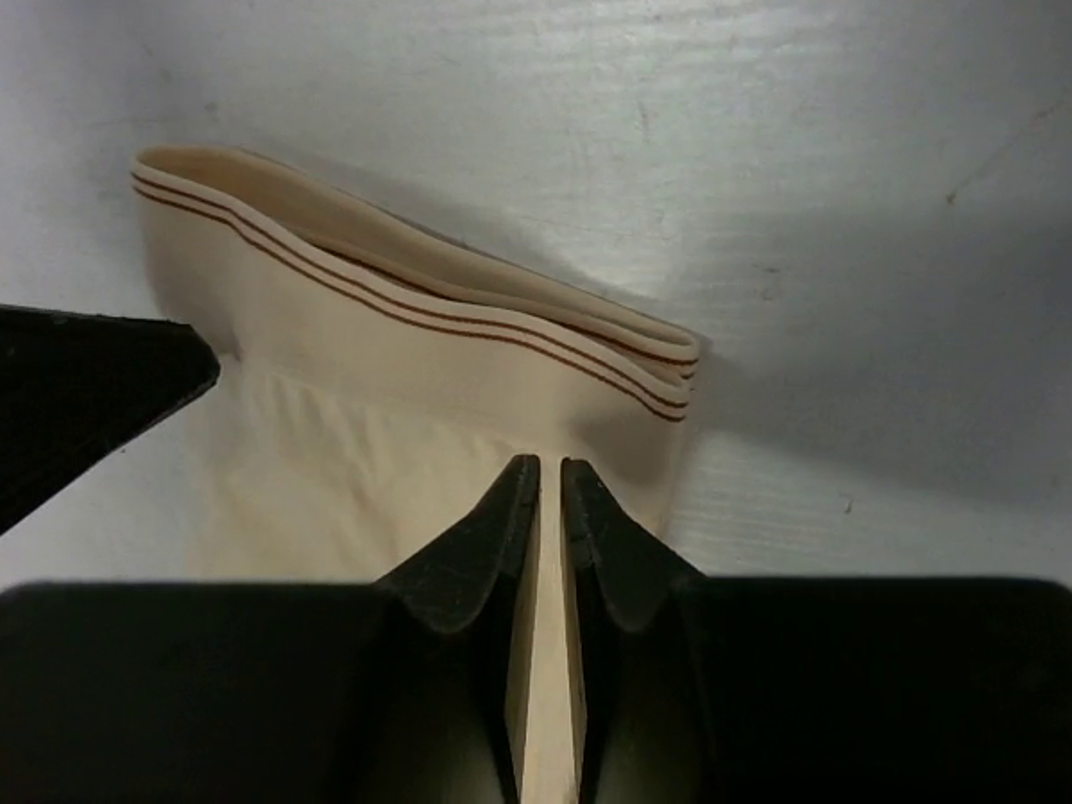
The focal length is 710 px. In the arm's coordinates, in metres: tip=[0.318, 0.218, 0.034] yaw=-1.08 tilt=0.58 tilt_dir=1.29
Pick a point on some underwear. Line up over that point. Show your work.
Underwear: pixel (398, 360)
Where the gripper would land: (566, 430)
Offset right in the image ≈ -0.041 m
Offset up in the image ≈ 0.012 m
Image right, in the arm's axes = (cos(yaw), sin(yaw)) = (cos(-1.08), sin(-1.08)) = (0.471, -0.882)
Image up, in the arm's axes = (-sin(yaw), cos(yaw)) = (0.882, 0.471)
Move = offset right × image right + offset up × image up = -0.041 × (0.471, -0.882) + 0.012 × (0.882, 0.471) = (-0.009, 0.042) m
New position = tip + move = (0.318, 0.218) + (-0.009, 0.042) = (0.309, 0.260) m
Length of the move = √((-0.009)² + 0.042²) = 0.043 m
Lined up before moving (within 0.02 m)? 0.043 ≥ 0.02, so no
